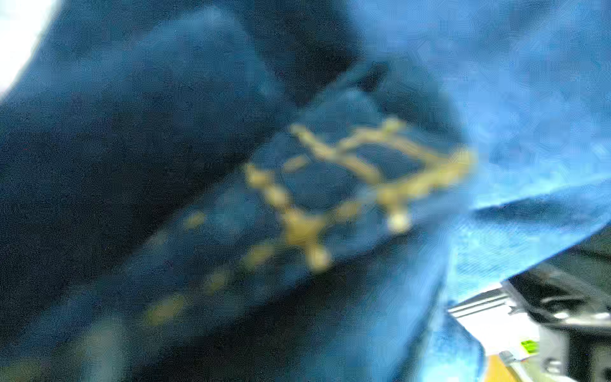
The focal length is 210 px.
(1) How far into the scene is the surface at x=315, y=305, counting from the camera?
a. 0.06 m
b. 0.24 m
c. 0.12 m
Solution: a.
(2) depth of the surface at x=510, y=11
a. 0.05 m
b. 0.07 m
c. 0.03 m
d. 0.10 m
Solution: a.
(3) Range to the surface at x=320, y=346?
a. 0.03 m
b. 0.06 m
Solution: b.
